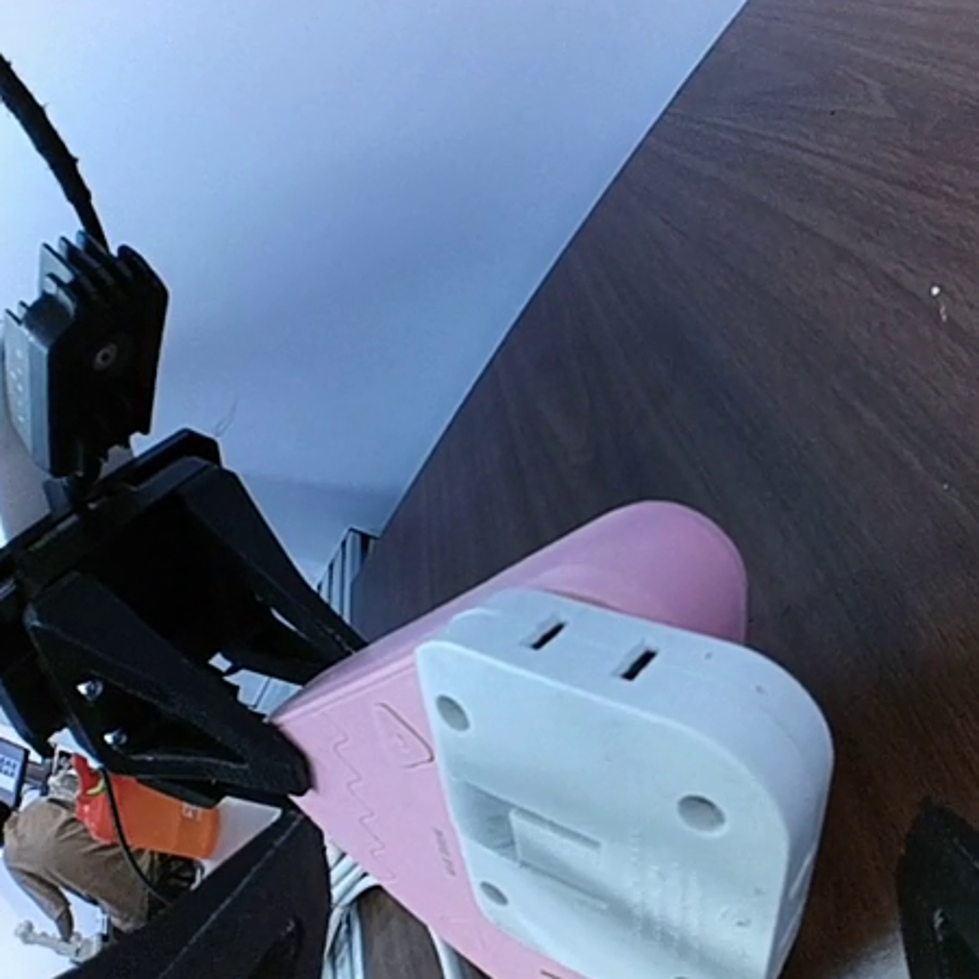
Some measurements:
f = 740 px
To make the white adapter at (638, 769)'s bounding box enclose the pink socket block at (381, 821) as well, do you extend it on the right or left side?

left

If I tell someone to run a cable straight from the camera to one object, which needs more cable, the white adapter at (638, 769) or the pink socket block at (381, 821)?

the pink socket block

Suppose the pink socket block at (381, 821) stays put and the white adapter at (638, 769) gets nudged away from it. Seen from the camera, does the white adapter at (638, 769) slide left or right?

right

